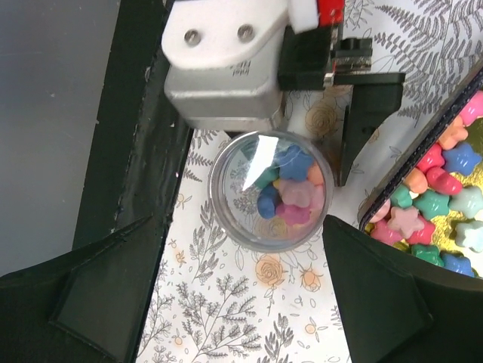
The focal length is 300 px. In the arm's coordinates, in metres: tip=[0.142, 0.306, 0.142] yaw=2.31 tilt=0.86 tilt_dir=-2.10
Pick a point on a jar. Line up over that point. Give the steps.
Jar: pixel (270, 181)
Where the gripper would land: (267, 207)
Offset right in the picture: about 0.001 m
Offset up in the picture: about 0.018 m
Picture right, in the arm's axes = (cos(yaw), sin(yaw)) = (cos(2.31), sin(2.31)) = (-0.674, 0.739)
Picture up, in the arm's axes = (-sin(yaw), cos(yaw)) = (-0.739, -0.674)
Move = offset right * picture right + offset up * picture up = 0.001 * (-0.674, 0.739) + 0.018 * (-0.739, -0.674) = (-0.014, -0.011) m
Goal = tip + move = (0.142, 0.306) + (-0.014, -0.011) = (0.128, 0.295) m
Distance to move = sqrt((-0.014)^2 + (-0.011)^2) = 0.018 m
Lined up before the move (within 0.02 m)? 0.018 < 0.02, so yes
